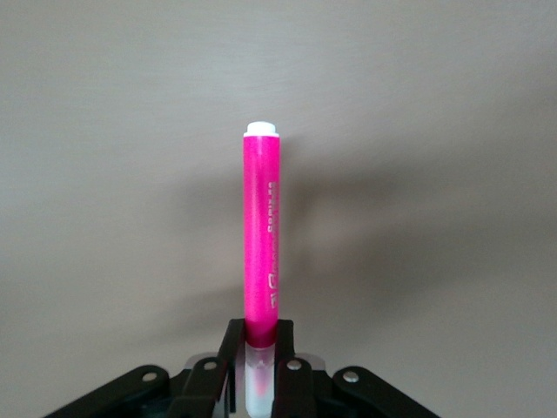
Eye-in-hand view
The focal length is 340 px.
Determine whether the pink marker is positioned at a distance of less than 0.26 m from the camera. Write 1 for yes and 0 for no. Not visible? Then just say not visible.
1
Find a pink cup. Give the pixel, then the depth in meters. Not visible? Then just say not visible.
not visible
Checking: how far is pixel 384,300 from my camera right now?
The distance between the lens and pixel 384,300 is 0.214 m.
